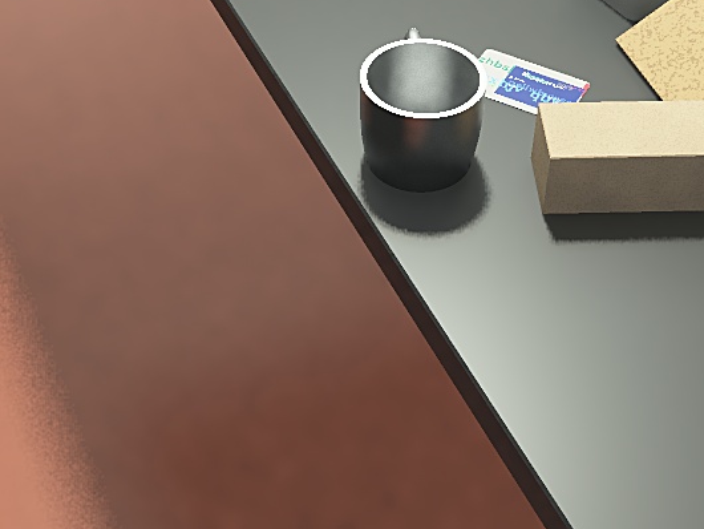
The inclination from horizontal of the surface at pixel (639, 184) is 90°.
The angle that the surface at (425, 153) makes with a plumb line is 3°.
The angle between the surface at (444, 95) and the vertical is 4°.
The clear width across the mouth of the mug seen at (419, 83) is 8 cm.
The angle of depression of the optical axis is 46°.
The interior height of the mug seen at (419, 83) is 7 cm.
